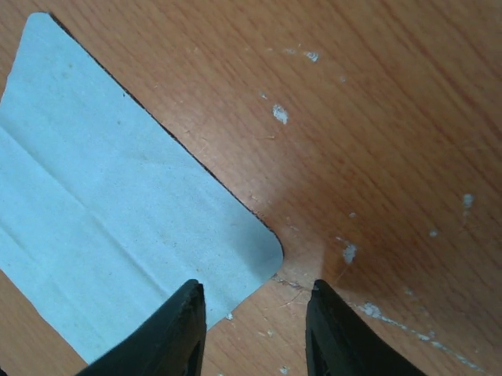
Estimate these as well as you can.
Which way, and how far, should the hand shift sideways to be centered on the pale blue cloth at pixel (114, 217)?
Left 5.9 centimeters
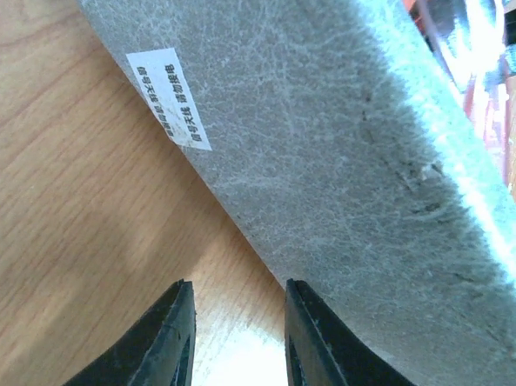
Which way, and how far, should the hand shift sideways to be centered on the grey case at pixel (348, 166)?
Right 2.0 centimeters
